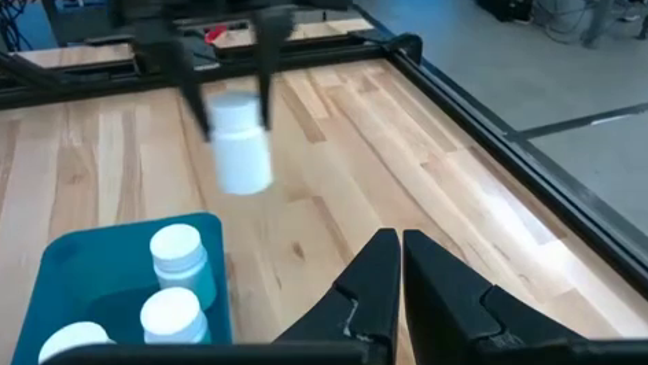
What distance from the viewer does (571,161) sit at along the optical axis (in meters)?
1.976

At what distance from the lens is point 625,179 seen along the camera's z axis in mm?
1885

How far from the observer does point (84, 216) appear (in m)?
0.469

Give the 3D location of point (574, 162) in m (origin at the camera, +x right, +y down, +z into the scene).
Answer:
(1.162, -0.092, 1.967)

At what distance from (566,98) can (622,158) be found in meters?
0.568

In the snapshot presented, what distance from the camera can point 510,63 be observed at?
108.12 inches

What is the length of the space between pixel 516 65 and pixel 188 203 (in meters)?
2.741

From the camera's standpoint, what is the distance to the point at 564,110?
7.624 ft

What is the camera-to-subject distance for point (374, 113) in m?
0.628

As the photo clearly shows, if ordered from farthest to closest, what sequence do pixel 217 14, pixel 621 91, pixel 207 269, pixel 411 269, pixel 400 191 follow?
pixel 621 91
pixel 400 191
pixel 207 269
pixel 217 14
pixel 411 269

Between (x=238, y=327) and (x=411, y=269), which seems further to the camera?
(x=238, y=327)

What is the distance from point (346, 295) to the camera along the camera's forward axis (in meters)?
0.071

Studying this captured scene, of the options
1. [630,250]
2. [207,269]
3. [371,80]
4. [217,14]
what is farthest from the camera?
[371,80]

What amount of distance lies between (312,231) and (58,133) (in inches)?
13.98

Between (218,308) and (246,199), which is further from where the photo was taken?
(246,199)

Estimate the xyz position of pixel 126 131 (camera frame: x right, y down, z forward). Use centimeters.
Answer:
(-24.6, -6.5, 58.6)

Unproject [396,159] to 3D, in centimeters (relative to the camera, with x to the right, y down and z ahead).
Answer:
(9.0, -2.8, 54.6)

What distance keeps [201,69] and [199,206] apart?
28.1 cm

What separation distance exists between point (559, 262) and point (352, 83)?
40.8cm

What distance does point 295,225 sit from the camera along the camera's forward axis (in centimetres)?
45.9

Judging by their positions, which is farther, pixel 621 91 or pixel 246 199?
pixel 621 91

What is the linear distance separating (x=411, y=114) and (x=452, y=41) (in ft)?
8.640

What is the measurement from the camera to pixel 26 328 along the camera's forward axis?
0.992 ft
